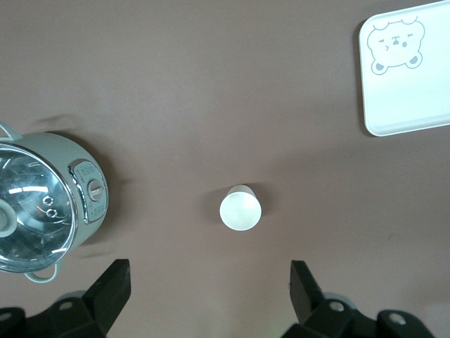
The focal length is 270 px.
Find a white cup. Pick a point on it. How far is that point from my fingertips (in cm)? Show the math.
Where the fingertips would meet: pixel (210, 275), depth ≈ 16.4 cm
White cup: pixel (240, 207), depth ≈ 50.3 cm
Forward = object depth - fingertip depth = 50.3 - 16.4 = 33.9 cm
Right of the fingertips ≈ 3.4 cm
Down from the fingertips ≈ 0.3 cm
Total distance = √(forward² + right² + down²) = √(33.9² + 3.4² + 0.3²) = 34.1 cm
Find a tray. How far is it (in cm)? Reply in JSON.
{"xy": [405, 42], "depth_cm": 50.2}
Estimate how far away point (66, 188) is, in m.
0.459
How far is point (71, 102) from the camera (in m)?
0.556
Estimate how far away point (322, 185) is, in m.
0.575
